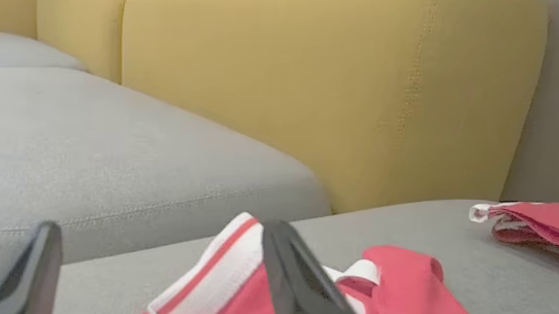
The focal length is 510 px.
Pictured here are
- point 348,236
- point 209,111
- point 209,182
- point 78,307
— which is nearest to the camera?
point 78,307

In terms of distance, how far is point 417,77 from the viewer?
2.578ft

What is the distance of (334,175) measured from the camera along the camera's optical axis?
877 millimetres

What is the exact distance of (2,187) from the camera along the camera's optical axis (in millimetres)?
561

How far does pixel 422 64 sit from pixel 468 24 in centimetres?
8.3

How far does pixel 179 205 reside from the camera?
639 millimetres

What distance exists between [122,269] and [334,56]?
1.957ft

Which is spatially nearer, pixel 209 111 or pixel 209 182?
pixel 209 182

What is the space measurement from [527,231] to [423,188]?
1.033 feet

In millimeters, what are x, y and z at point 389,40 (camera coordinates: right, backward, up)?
(152, -798, 167)

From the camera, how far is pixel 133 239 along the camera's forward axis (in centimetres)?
58.5

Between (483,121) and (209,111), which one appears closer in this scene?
(483,121)

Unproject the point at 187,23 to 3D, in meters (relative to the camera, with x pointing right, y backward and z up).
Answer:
(-0.228, -1.259, 0.333)

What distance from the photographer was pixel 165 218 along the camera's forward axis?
2.035 feet

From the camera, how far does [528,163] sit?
990 mm

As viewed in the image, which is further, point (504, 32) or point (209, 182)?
point (504, 32)

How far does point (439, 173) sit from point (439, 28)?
21.9 cm

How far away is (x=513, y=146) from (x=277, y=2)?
476 millimetres

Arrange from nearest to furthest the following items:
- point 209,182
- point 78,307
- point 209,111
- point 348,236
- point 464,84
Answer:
point 78,307, point 348,236, point 209,182, point 464,84, point 209,111

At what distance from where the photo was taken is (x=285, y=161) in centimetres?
84.5

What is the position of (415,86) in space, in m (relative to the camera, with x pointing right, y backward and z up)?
(0.186, -0.788, 0.098)

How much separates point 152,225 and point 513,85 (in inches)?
24.13

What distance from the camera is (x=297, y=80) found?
36.95 inches
